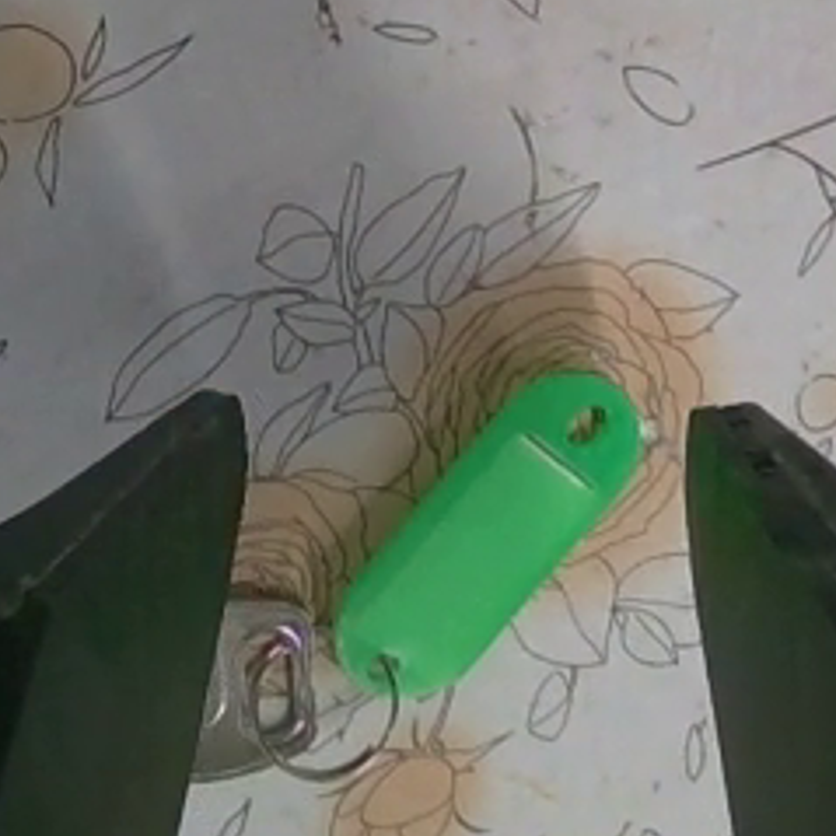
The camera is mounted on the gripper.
> What is the real-world size of the green key at its longest (meters)? Just the number.
0.049
> What distance separates the green key from the camera (meters)? Just the number.
0.169
